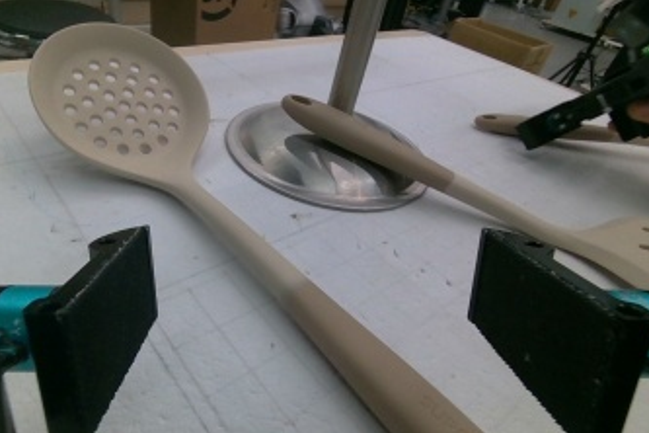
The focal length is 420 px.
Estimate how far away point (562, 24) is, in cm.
339.3
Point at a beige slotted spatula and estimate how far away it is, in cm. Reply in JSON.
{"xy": [636, 246], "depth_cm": 24.8}
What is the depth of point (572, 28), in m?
3.35
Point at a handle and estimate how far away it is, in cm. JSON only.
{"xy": [328, 121], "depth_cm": 27.8}
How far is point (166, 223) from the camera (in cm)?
22.2
